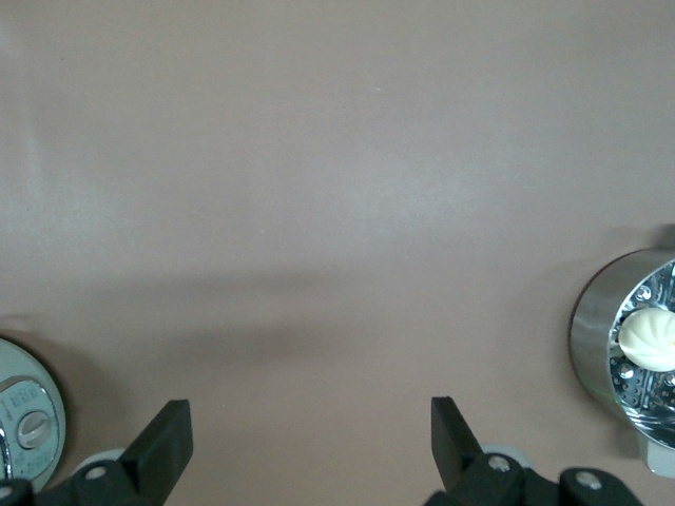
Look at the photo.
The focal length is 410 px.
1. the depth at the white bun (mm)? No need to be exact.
513 millimetres
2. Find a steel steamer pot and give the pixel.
(594, 338)
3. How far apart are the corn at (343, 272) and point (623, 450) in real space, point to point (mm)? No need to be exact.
Not in frame
